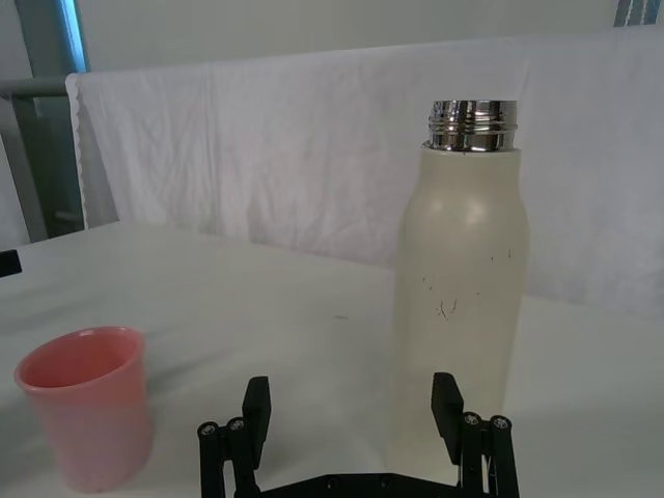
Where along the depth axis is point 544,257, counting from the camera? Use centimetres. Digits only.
54.1
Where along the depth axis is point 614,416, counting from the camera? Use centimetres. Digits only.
31.0
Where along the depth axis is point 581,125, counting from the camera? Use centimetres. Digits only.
47.8
